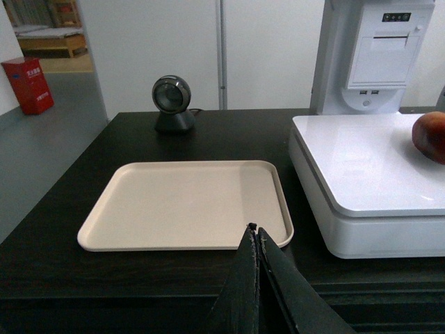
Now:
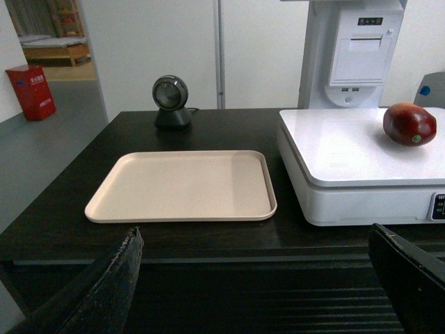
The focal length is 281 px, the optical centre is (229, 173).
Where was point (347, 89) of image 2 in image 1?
[365, 92]
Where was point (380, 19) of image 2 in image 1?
[408, 14]
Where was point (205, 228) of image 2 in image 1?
[213, 258]
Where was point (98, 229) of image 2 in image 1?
[93, 258]
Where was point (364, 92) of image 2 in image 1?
[385, 95]
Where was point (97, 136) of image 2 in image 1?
[93, 142]
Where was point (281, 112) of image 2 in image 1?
[294, 118]
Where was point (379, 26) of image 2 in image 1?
[407, 22]
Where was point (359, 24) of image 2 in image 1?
[383, 20]
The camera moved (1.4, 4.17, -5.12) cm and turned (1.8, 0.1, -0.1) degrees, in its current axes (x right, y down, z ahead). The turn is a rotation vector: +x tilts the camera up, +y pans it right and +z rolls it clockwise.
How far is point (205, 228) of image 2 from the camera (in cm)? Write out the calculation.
In image 1: (213, 258)
Lens distortion: small
Corrected for the turn = (213, 258) rotated by (-1.8, -0.1, 0.1) degrees = (212, 268)
Shift in y = 268 - 228 = 40 px
Pixels from centre = 268 - 173 = 95 px
Depth = (focal length * move down - pixels from centre * move ahead) / shift = (281 * 4.17 - 95 * (-5.12)) / 40 = (1171.77 - (-486.4)) / 40 = 1658.17 / 40 = 41.5 cm
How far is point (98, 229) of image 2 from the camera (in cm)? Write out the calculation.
In image 1: (93, 258)
Lens distortion: small
Corrected for the turn = (93, 258) rotated by (-1.8, -0.1, 0.1) degrees = (91, 268)
Shift in y = 268 - 229 = 39 px
Pixels from centre = 268 - 173 = 95 px
Depth = (focal length * move down - pixels from centre * move ahead) / shift = (281 * 4.17 - 95 * (-5.12)) / 39 = (1171.77 - (-486.4)) / 39 = 1658.17 / 39 = 42.5 cm
